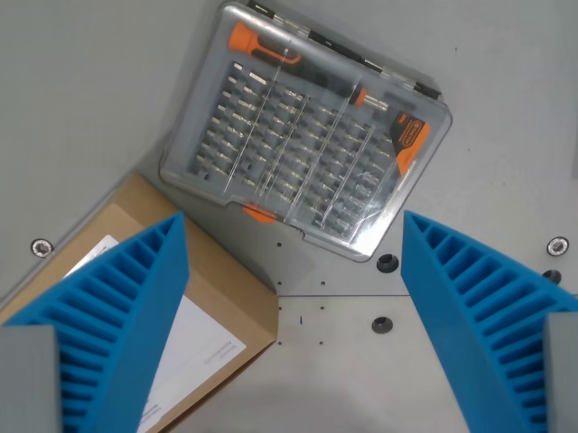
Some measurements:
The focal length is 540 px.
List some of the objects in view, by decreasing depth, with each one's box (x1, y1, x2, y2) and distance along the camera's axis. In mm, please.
- brown cardboard box: [0, 175, 278, 433]; 387 mm
- clear plastic screwdriver set: [161, 3, 452, 261]; 377 mm

